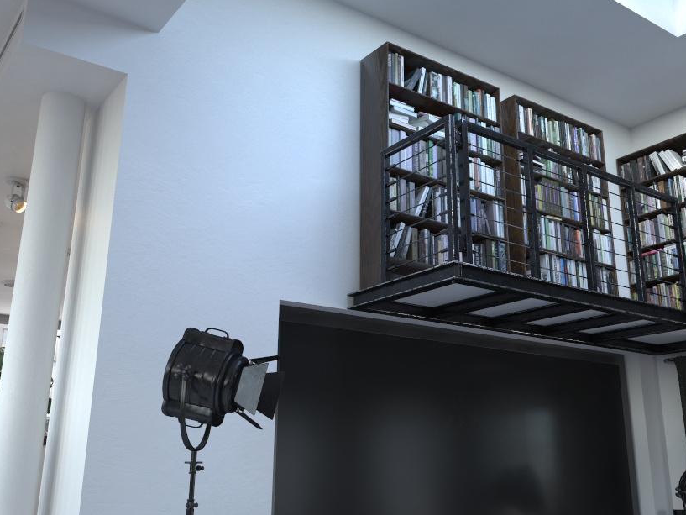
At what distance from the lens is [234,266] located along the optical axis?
13.5 feet

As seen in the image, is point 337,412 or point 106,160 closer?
point 106,160

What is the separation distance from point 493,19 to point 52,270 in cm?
332

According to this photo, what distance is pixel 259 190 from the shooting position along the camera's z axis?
14.1 feet

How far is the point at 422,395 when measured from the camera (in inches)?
190

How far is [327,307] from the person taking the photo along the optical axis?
441cm

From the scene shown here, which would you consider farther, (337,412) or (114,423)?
(337,412)

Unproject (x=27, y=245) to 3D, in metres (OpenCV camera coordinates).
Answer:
(-1.65, -0.06, 3.97)

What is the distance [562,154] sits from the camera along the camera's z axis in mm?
5705

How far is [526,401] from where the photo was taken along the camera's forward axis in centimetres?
535

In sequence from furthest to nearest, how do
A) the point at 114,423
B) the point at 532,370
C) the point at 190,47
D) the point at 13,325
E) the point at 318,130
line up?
the point at 532,370
the point at 318,130
the point at 190,47
the point at 13,325
the point at 114,423

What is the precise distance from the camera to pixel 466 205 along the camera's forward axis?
3920 millimetres

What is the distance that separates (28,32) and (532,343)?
12.8ft

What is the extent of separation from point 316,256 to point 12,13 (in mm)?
2107

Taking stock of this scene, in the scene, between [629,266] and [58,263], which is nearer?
[58,263]

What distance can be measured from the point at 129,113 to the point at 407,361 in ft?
7.44

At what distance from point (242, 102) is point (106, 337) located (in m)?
1.58

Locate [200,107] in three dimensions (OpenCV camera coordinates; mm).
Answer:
(-803, -847, 4204)

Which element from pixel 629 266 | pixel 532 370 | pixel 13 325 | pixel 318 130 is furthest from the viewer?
pixel 629 266

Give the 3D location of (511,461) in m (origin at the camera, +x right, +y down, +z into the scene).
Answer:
(1.17, 1.41, 5.14)

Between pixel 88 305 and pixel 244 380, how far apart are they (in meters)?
1.22

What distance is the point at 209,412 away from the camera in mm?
3088

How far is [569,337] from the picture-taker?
553 centimetres
